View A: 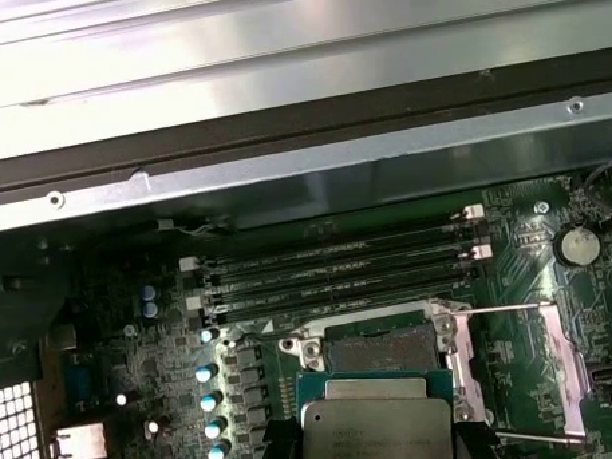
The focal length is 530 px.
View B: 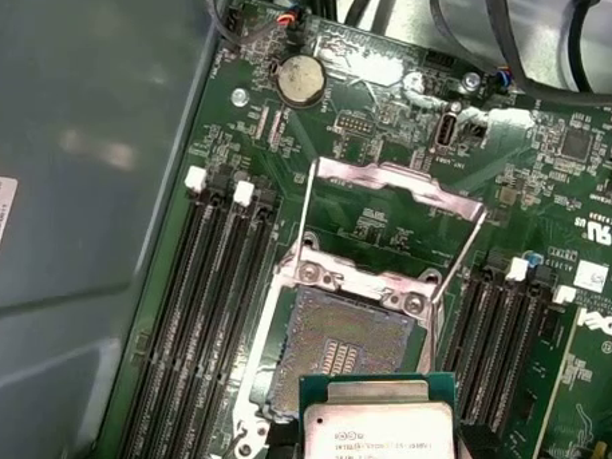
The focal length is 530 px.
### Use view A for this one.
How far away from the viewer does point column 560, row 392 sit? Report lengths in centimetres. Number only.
26.1

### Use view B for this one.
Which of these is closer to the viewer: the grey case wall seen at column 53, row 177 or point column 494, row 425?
grey case wall seen at column 53, row 177

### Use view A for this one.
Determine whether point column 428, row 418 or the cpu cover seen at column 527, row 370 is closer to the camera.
point column 428, row 418

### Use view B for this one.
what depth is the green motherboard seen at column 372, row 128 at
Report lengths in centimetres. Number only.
22.9

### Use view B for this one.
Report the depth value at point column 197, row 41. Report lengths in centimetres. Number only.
21.8

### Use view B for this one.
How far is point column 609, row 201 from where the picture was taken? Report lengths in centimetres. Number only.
22.0

